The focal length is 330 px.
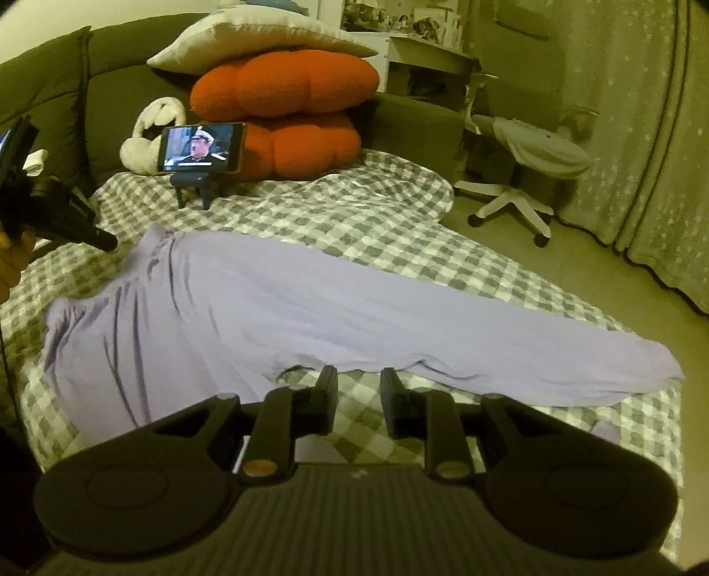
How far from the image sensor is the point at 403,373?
25.8cm

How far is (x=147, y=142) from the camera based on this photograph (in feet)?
1.837

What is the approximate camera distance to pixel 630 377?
9.92 inches

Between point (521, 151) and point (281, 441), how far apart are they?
1.304 meters

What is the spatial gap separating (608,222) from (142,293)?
1.909 metres

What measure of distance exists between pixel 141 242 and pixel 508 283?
0.470 meters

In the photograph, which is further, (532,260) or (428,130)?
(532,260)

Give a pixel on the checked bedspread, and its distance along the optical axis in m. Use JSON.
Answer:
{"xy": [355, 217], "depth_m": 0.428}

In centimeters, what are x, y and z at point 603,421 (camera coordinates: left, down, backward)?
(-22.3, 11.4, -21.9)

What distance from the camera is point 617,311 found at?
100.7 centimetres

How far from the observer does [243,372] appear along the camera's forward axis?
0.241 metres

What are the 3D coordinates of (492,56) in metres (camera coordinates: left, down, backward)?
(-0.641, -1.115, -1.150)

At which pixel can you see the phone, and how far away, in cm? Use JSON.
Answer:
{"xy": [202, 145], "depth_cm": 43.0}

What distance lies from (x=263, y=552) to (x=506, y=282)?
0.387 m

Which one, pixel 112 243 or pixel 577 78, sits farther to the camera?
pixel 577 78

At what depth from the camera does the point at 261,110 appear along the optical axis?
1.578 ft

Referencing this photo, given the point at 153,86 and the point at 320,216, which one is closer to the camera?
the point at 320,216

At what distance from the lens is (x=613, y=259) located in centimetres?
132.8

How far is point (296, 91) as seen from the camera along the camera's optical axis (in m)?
0.455
